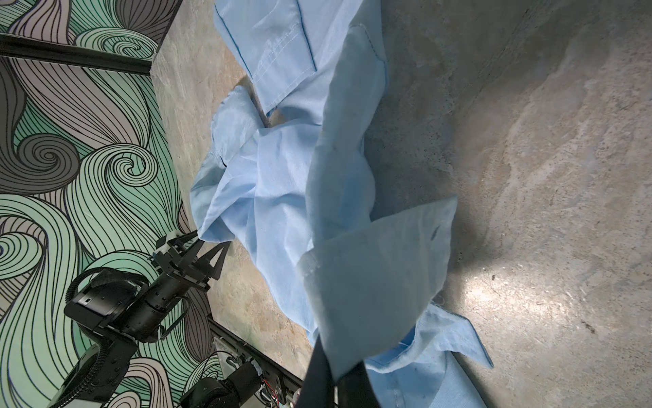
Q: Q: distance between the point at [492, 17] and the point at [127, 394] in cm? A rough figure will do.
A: 99 centimeters.
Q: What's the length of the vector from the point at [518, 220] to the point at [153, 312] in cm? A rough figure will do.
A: 53 centimeters.
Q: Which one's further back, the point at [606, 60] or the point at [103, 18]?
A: The point at [103, 18].
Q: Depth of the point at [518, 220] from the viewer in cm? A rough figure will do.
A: 17 centimeters.
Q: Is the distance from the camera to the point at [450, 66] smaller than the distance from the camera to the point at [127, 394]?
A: Yes.
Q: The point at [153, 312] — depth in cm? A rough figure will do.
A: 40 centimeters.
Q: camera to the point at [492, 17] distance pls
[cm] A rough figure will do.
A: 16 centimeters.
